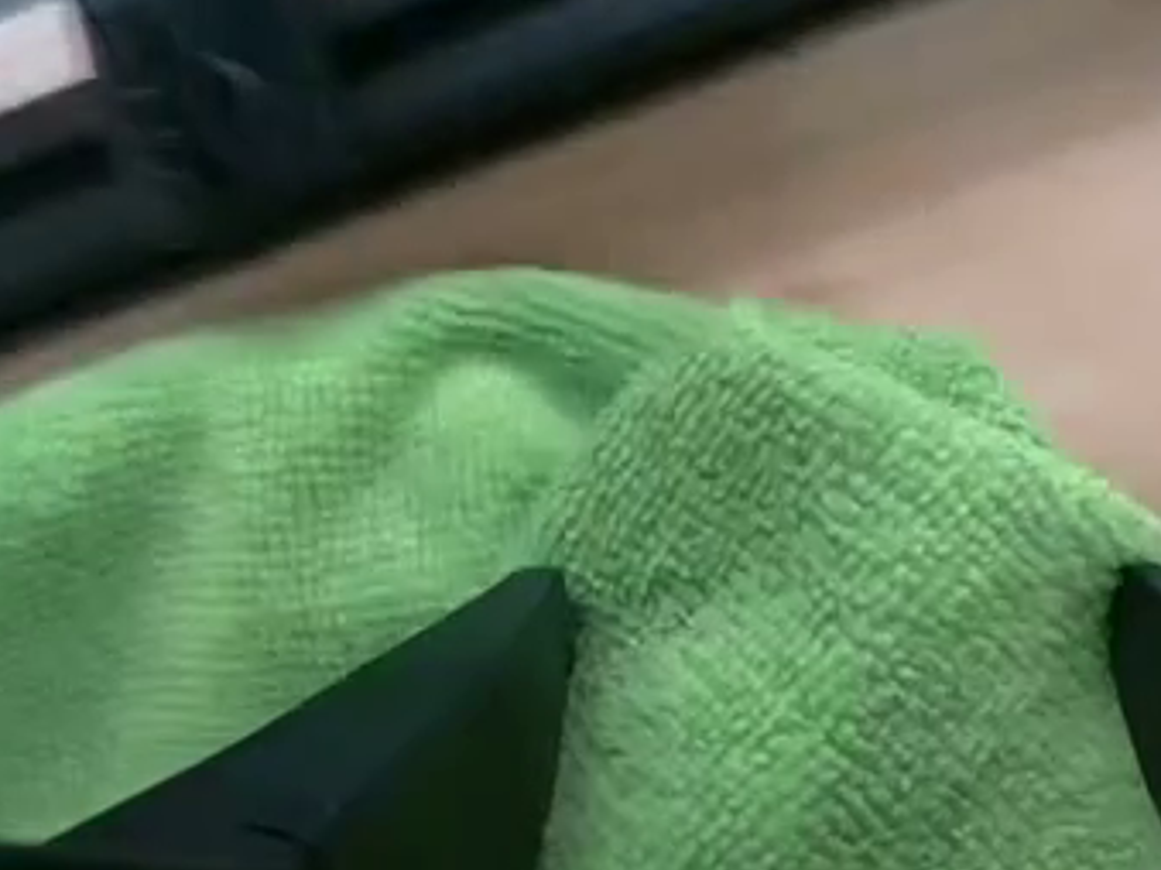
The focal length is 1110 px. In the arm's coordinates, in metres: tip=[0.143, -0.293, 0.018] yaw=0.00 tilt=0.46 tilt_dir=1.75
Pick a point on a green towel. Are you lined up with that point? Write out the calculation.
Green towel: pixel (39, 597)
Where the gripper would land: (855, 615)
Offset right in the picture: about -0.089 m
Offset up in the picture: about 0.000 m
Picture right, in the arm's axes = (cos(yaw), sin(yaw)) = (cos(0.00), sin(0.00)) = (1.000, 0.000)
Picture up, in the arm's axes = (-sin(yaw), cos(yaw)) = (0.000, 1.000)
Move = offset right * picture right + offset up * picture up = -0.089 * (1.000, 0.000) + 0.000 * (0.000, 1.000) = (-0.089, 0.000) m
New position = tip + move = (0.143, -0.293) + (-0.089, 0.000) = (0.054, -0.293) m
Distance to move = sqrt((-0.089)^2 + 0.000^2) = 0.089 m
Lined up (within 0.02 m)? 0.089 >= 0.02, so no
